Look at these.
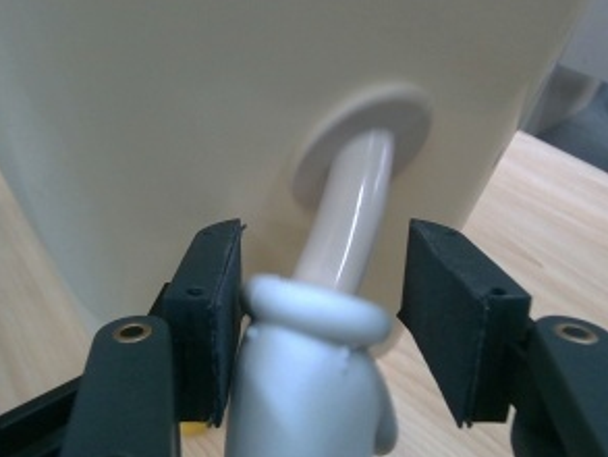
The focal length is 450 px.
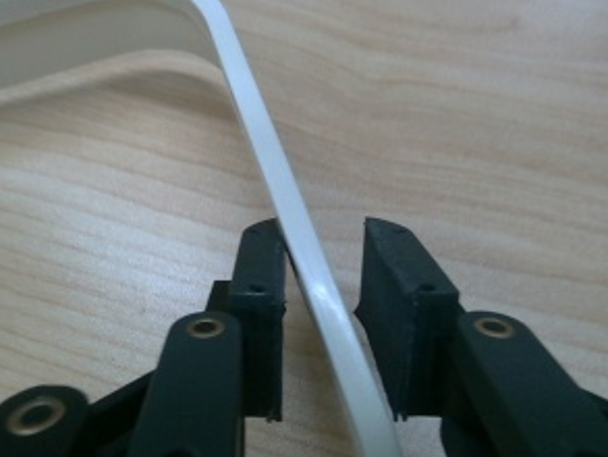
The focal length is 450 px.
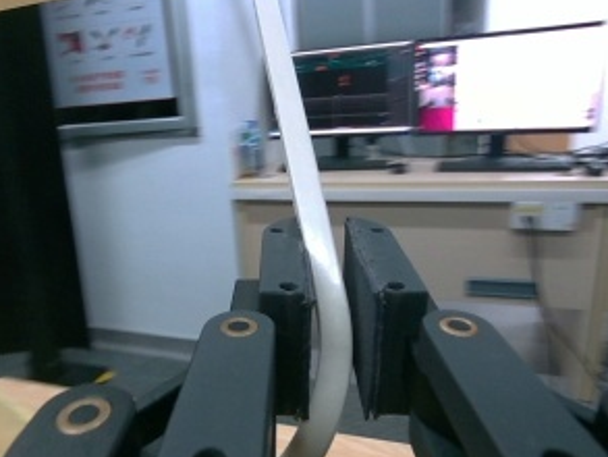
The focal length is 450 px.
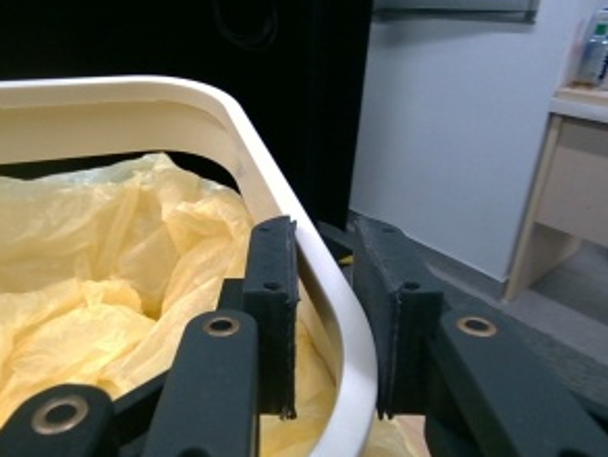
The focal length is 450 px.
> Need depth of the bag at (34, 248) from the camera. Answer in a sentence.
The image puts the bag at (34, 248) at a depth of 18.3 cm.
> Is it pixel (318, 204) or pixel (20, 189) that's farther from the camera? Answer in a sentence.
From the camera's viewpoint, the farther of pixel (318, 204) and pixel (20, 189) is pixel (318, 204).
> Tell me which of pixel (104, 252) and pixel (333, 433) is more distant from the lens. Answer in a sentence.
When pixel (104, 252) and pixel (333, 433) are compared by camera distance, the farther is pixel (104, 252).
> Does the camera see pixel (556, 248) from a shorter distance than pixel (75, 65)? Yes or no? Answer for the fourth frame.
No.
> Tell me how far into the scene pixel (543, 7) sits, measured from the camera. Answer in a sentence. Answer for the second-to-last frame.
The distance between the lens and pixel (543, 7) is 195.1 cm.
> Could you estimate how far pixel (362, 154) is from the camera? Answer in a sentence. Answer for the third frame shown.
The distance from the camera to pixel (362, 154) is 202.7 cm.
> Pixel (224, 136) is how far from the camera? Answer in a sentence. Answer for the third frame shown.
The camera sees pixel (224, 136) at a depth of 154.6 cm.
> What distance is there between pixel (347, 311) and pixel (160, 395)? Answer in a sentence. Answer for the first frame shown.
The straight-line distance between pixel (347, 311) and pixel (160, 395) is 3.6 cm.
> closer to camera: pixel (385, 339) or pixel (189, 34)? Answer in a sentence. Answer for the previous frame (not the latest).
Comparing how far pixel (385, 339) and pixel (189, 34) are from the camera, the nearer is pixel (385, 339).
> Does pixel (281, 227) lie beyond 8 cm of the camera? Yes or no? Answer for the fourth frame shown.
Yes.
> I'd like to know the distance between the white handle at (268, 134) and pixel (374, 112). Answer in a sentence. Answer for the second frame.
The Euclidean distance from the white handle at (268, 134) to pixel (374, 112) measures 6.6 cm.
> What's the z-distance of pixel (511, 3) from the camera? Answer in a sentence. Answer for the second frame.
Measured from the camera, pixel (511, 3) is 18.0 cm away.
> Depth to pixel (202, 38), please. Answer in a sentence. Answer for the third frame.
The camera's distance to pixel (202, 38) comes out to 147.4 cm.
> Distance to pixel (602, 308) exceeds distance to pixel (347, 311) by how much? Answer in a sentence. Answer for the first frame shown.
Measured from the camera, pixel (602, 308) sits behind pixel (347, 311) by 26.3 cm.
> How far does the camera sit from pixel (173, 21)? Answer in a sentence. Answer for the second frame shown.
The z-distance from the camera to pixel (173, 21) is 15.3 cm.
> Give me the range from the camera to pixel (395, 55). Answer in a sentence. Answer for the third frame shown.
The camera sees pixel (395, 55) at a depth of 168.6 cm.
